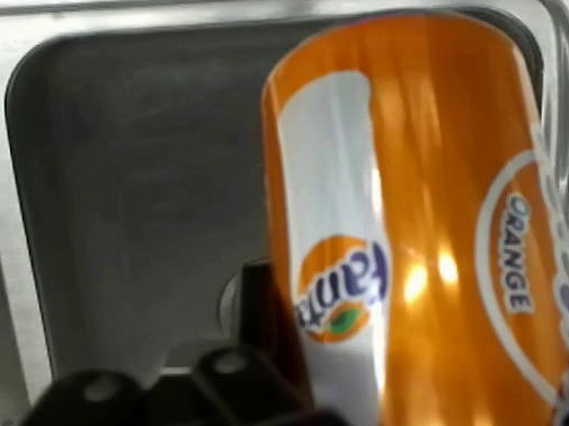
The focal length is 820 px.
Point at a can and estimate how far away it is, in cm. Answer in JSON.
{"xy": [406, 160], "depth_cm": 14.1}
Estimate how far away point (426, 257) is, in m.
0.135
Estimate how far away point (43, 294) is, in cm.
59.4
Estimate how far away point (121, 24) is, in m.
0.518
